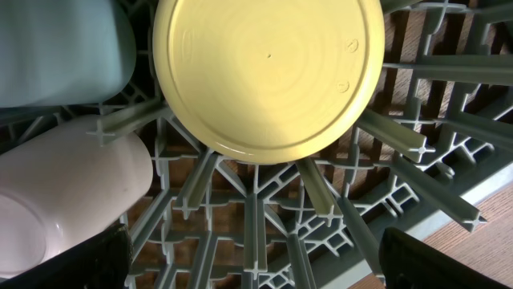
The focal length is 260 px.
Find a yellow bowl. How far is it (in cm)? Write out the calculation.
Location: (268, 63)
Opposite edges: (159, 81), (376, 81)
Apparent size = 376 - 159 = 217 px
Actual size ≈ 9.4 cm
Depth = focal length * actual size / apparent size = 260 * 9.4 / 217 = 11.3 cm
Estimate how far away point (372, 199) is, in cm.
22.0
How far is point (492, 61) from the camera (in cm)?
12.5
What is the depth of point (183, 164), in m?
0.21
